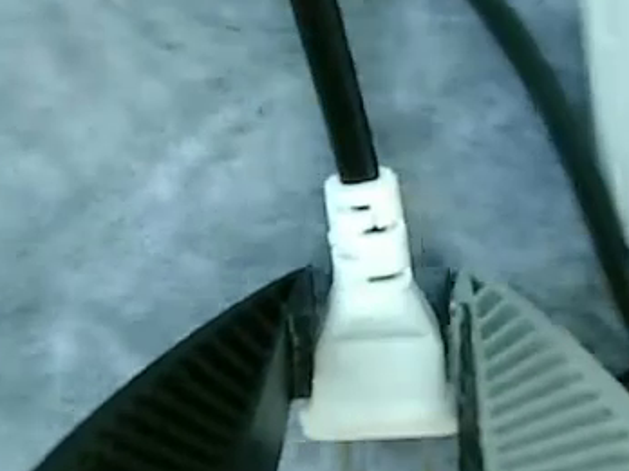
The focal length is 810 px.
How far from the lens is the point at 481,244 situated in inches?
5.21

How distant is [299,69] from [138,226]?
3.6cm

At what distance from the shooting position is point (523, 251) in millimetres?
132

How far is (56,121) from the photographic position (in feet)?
0.397

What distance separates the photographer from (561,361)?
0.106 m

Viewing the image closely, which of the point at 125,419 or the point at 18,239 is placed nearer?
the point at 125,419

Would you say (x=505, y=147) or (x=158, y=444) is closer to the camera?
(x=158, y=444)

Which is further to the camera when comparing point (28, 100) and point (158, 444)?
point (28, 100)

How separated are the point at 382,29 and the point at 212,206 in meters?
0.037

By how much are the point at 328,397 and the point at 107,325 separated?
39 mm

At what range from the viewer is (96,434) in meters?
0.097

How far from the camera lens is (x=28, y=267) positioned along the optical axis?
134 mm

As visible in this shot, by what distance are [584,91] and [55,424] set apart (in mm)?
106

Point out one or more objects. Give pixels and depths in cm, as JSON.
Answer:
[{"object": "two-prong plug", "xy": [367, 352], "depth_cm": 12.5}]

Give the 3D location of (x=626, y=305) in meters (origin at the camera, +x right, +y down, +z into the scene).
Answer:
(0.051, 0.012, 0.131)

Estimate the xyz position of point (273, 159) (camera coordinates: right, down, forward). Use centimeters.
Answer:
(-0.6, -1.1, 12.2)

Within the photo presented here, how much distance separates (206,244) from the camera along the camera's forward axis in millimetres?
130

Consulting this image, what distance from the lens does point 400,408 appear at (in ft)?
0.414
